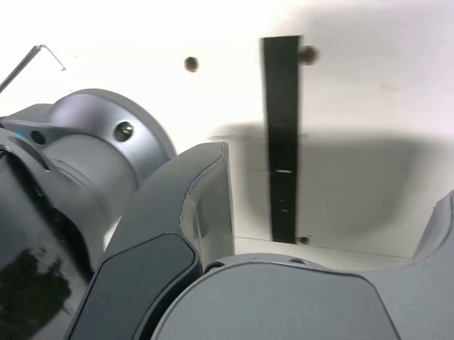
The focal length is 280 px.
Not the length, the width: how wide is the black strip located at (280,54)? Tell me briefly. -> About 17 millimeters, judging by the image.
